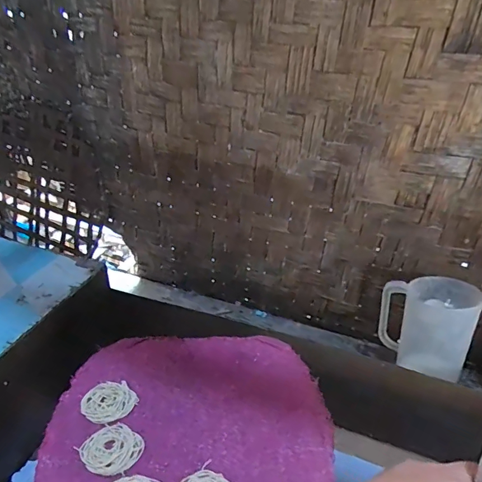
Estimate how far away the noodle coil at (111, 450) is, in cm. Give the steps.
Endpoints: (87, 469), (136, 432)
True span ≈ 7.8 cm
Span in pixels = √((136 - 87)² + (469 - 432)²) = 61 px
Focal length ≈ 420 px
Distance from the camera = focal length × true span / span in pixels = 420 × 7.8 / 61 = 53.7 cm
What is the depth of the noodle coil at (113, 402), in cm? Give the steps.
Endpoints: (80, 402), (138, 401)
True span ≈ 8.3 cm
Span in pixels = √((138 - 80)² + (402 - 401)²) = 58 px
Distance from the camera = focal length × true span / span in pixels = 420 × 8.3 / 58 = 60.1 cm
